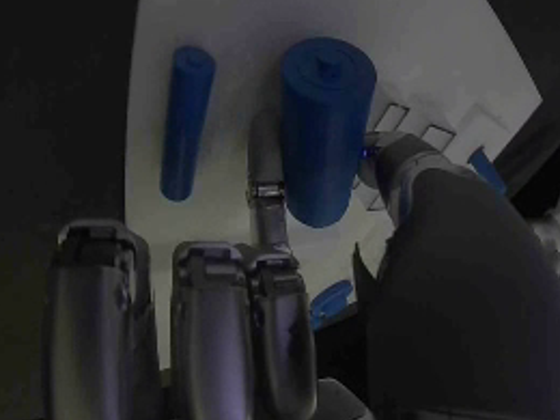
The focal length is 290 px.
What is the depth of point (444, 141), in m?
0.17
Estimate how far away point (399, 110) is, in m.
0.14
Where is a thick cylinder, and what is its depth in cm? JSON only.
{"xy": [192, 65], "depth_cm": 8.1}
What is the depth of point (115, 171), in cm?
10.7
